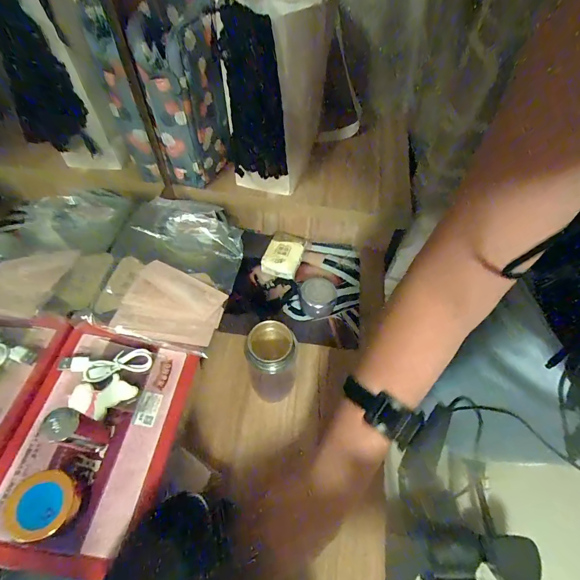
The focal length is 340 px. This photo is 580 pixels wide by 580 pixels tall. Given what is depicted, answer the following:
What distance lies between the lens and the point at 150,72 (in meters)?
0.37

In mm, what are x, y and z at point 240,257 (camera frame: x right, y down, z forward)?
(-63, -42, 428)

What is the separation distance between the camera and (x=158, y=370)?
1.102ft

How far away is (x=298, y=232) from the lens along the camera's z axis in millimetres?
580

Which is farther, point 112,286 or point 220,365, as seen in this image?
point 220,365

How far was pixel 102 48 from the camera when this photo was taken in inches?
14.26

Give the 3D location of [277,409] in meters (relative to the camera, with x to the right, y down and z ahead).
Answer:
(-0.016, 0.153, 0.431)

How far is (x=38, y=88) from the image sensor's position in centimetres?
41.9

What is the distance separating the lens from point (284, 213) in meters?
0.55

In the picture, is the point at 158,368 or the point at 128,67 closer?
the point at 158,368

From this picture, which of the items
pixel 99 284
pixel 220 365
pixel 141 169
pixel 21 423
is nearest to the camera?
pixel 21 423

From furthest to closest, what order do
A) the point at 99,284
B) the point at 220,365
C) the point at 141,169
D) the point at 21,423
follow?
the point at 141,169 > the point at 220,365 > the point at 99,284 > the point at 21,423

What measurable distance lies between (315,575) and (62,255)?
1.477 ft

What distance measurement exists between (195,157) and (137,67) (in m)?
0.13

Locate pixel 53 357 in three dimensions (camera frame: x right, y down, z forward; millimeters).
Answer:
(-229, 65, 325)

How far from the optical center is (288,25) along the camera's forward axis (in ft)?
1.11

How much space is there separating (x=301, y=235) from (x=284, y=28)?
29.7 cm

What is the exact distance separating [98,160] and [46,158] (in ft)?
0.24

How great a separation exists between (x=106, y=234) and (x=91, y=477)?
0.27 m

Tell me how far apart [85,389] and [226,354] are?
0.18 m

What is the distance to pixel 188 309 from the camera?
37.3 cm

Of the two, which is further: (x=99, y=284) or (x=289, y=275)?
(x=289, y=275)

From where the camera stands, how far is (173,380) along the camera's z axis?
13.17 inches
